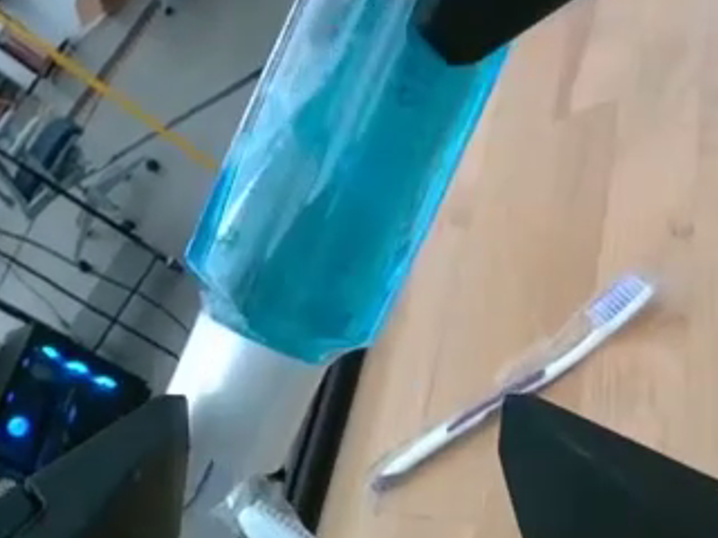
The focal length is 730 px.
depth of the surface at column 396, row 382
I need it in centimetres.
45.7 centimetres
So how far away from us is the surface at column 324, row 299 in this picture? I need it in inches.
4.5 inches
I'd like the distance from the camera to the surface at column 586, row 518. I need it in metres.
0.086 metres
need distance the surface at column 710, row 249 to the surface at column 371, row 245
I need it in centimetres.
29.9 centimetres
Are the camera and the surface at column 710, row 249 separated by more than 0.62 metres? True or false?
False
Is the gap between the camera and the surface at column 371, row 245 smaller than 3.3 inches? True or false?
False
